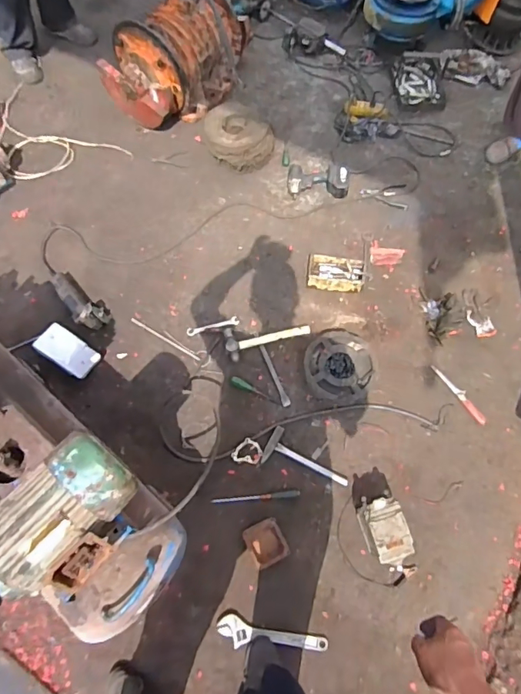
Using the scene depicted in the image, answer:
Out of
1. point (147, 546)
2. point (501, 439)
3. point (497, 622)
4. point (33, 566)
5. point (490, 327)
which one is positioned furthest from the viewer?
point (490, 327)

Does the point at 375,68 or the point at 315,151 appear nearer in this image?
the point at 315,151

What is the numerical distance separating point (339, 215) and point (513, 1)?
144.3 cm

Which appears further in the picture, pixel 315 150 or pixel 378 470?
pixel 315 150

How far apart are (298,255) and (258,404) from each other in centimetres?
58.7

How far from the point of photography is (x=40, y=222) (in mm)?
1824

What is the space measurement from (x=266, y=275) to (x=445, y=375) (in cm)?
71.8

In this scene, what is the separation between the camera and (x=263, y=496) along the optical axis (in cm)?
147.0

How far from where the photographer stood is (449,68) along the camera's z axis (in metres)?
2.157

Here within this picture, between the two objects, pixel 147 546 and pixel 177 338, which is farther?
pixel 177 338

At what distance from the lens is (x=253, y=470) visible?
1.490m

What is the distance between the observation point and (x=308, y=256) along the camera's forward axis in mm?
1783

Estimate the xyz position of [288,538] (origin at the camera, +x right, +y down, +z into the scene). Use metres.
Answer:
(0.082, 0.556, 1.434)

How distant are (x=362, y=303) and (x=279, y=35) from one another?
1.493m

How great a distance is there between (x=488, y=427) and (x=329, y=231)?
2.954 feet

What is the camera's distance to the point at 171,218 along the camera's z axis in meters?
1.867

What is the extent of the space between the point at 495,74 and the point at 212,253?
166.0 centimetres

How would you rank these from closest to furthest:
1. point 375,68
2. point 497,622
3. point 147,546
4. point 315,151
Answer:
point 147,546, point 497,622, point 315,151, point 375,68

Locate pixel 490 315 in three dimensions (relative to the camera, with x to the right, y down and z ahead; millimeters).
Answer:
(829, -114, 1696)

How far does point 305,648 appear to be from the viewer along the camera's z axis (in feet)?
4.378

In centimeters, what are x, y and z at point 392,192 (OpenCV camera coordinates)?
(53.7, -62.7, 189.2)

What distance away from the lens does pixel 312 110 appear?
6.947ft

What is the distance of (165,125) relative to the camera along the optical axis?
6.408 feet
